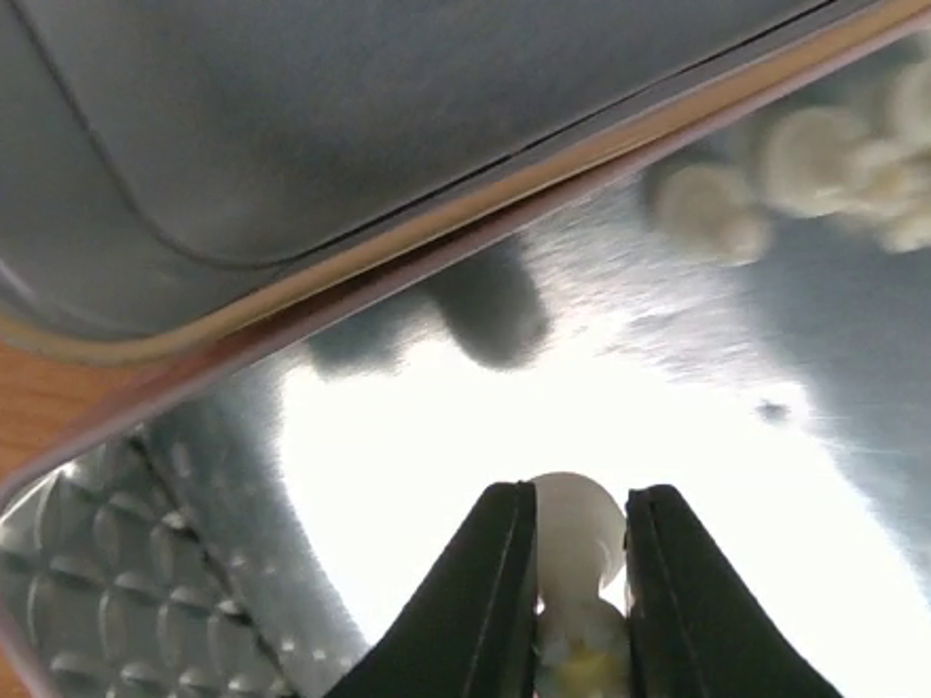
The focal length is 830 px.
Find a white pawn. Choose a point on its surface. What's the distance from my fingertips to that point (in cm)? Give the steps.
Where the fingertips would meet: pixel (584, 537), depth: about 9.5 cm
White pawn: pixel (703, 206), depth: about 12.7 cm
Ahead = object depth - fingertip depth = 12.7 - 9.5 = 3.2 cm
Right of the fingertips: about 1.9 cm
Down from the fingertips: about -3.9 cm
Distance = sqrt(ahead^2 + right^2 + down^2) = sqrt(3.2^2 + 1.9^2 + (-3.9)^2) = 5.4 cm
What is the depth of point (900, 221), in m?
0.132
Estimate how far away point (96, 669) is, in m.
0.099
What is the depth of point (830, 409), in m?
0.147
